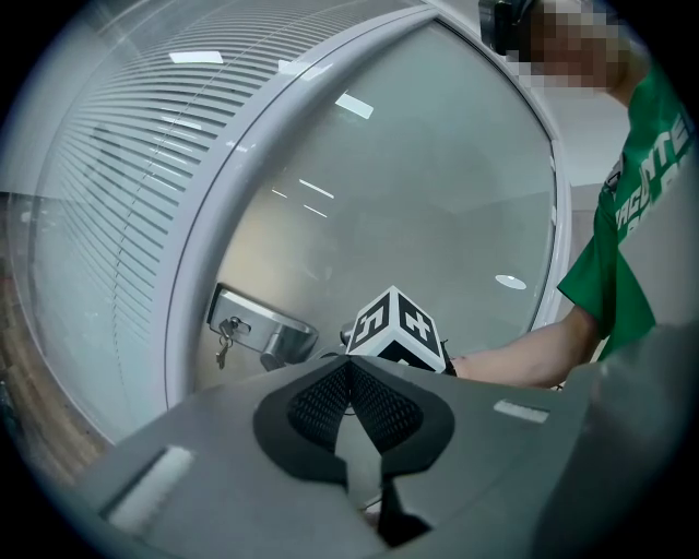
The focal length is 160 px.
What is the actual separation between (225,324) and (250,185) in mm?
200

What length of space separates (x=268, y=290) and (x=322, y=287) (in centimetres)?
8.2

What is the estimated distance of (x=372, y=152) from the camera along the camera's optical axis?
0.23 m

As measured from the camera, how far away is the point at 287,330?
23.2 cm

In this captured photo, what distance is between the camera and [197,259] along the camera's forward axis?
0.16 meters

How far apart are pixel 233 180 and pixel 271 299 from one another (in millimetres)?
170

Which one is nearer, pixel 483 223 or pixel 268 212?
pixel 268 212

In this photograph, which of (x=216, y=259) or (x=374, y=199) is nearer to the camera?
(x=216, y=259)

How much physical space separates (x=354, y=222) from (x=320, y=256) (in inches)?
2.83

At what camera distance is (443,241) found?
10.97 inches

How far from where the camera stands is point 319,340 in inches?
10.06

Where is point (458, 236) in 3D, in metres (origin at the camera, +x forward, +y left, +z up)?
(0.284, -0.213, 0.079)

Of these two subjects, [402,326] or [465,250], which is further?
[465,250]

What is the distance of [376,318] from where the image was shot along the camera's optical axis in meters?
0.14

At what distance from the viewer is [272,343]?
0.22 meters

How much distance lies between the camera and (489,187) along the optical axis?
0.29 meters

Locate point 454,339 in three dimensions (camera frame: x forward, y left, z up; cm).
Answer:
(32.0, -23.7, -14.0)
